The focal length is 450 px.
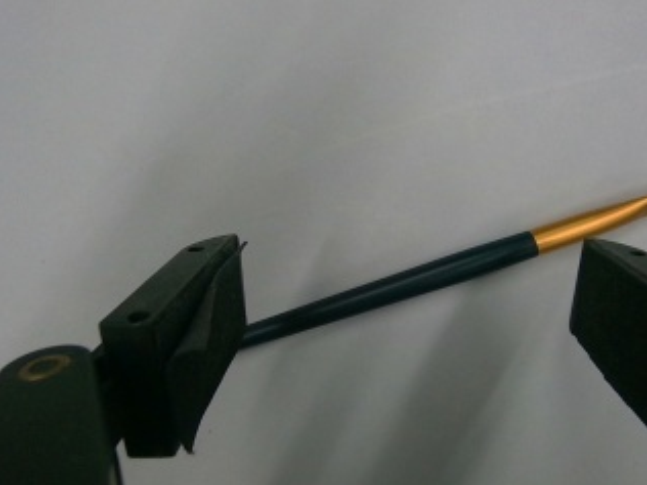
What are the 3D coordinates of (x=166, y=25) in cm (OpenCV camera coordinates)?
(-4.6, -6.5, 13.6)

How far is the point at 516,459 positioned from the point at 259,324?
0.266 ft

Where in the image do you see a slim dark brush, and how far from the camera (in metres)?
[422, 277], 0.121 metres

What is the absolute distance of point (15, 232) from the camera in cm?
13.9

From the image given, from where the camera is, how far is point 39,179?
13.9 centimetres

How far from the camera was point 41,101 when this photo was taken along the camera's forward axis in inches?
5.52

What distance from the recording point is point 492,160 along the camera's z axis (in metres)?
0.123

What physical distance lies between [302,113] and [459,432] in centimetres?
10.1

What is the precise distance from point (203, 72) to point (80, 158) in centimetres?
4.4

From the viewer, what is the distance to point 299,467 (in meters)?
0.125

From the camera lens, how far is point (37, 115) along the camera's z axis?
14.0cm

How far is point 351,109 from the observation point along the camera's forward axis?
128mm

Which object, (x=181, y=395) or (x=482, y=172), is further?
(x=482, y=172)

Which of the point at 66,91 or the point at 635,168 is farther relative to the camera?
the point at 66,91

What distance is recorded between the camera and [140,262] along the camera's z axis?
13.4 cm

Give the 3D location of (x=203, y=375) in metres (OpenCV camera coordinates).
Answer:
(-0.020, 0.023, 0.078)

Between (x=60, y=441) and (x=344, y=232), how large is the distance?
0.086 metres
